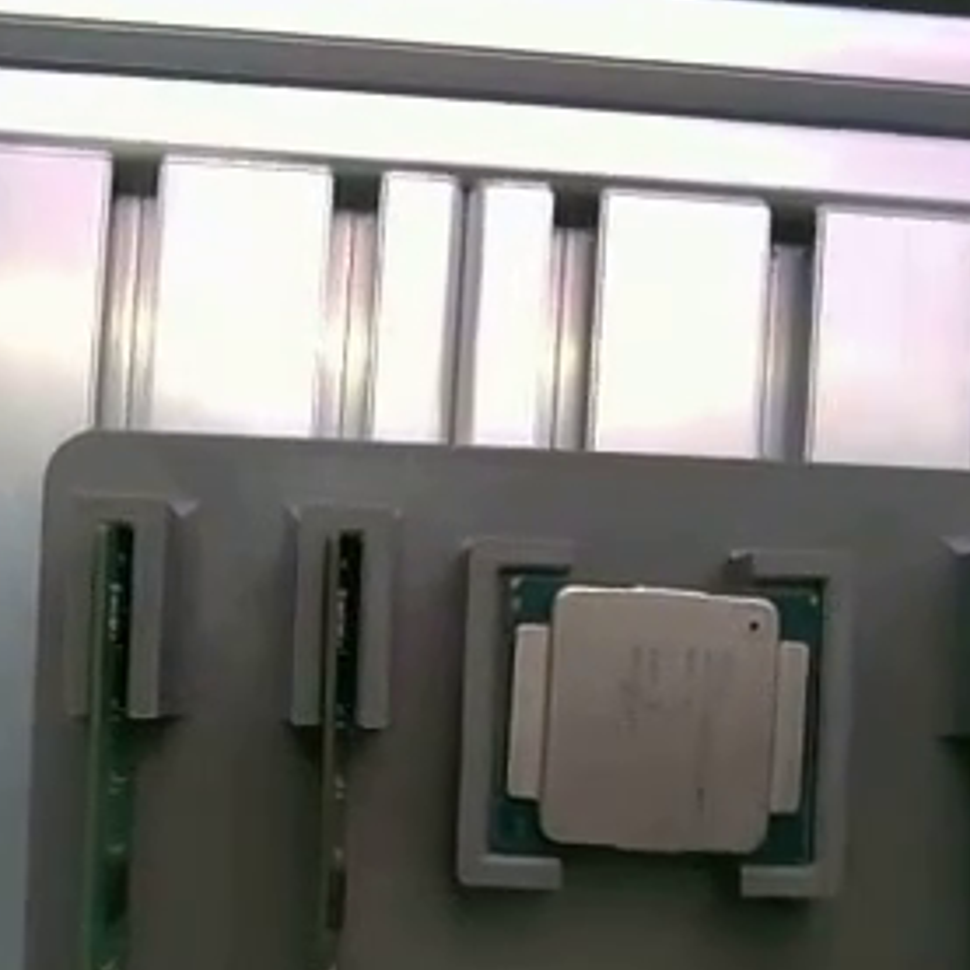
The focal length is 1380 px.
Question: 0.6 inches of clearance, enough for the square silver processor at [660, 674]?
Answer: no

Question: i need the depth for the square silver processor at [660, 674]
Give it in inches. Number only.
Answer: 8.9

